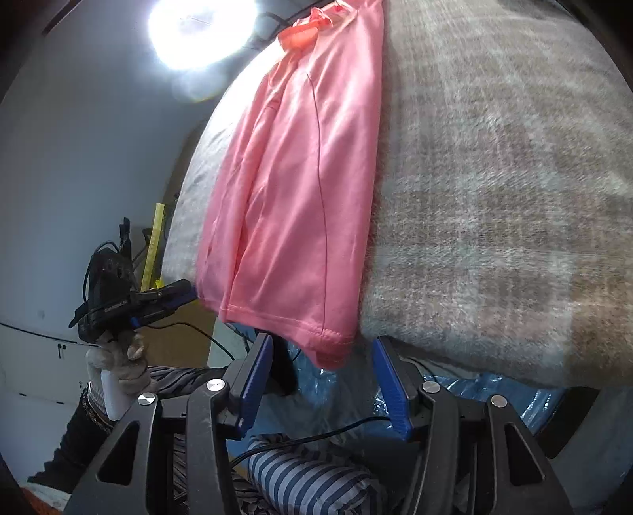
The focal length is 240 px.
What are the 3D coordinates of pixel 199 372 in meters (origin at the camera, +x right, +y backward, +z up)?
(-0.301, -0.534, -0.249)

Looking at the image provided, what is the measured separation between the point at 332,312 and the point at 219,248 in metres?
0.161

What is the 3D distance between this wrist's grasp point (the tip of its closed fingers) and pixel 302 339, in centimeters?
2.9

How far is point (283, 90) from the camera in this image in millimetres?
251

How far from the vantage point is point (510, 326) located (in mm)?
88

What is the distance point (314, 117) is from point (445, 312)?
191 mm

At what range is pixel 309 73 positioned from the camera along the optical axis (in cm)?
20.8

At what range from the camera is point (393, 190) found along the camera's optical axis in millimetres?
146

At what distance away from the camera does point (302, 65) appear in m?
0.235

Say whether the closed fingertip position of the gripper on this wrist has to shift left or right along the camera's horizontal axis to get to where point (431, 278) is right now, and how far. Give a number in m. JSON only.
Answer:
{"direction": "right", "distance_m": 0.060}

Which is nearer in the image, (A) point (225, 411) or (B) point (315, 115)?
(A) point (225, 411)

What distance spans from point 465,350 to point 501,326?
22 millimetres

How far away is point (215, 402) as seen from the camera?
0.213ft

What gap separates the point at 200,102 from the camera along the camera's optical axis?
1.667 m

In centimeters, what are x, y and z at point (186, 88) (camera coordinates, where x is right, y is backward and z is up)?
(-117.3, -145.6, 165.8)

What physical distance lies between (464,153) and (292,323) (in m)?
0.160

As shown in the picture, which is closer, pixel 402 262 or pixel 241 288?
pixel 402 262

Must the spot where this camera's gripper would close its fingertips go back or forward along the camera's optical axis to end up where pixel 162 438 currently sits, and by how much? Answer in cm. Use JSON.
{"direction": "back", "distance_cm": 7.8}

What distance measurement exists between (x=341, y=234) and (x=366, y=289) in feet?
0.126

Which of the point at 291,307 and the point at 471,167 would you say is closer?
the point at 471,167

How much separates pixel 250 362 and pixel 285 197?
141 millimetres

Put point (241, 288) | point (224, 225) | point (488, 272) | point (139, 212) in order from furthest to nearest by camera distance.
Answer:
point (139, 212)
point (224, 225)
point (241, 288)
point (488, 272)

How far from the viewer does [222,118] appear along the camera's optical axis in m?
0.426

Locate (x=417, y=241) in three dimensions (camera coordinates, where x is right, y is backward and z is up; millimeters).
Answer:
(57, -131, 19)

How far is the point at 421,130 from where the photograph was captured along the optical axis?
0.447 feet

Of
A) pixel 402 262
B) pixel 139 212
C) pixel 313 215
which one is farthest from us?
pixel 139 212

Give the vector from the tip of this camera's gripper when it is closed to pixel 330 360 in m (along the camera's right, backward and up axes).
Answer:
(0.007, -0.020, -0.018)
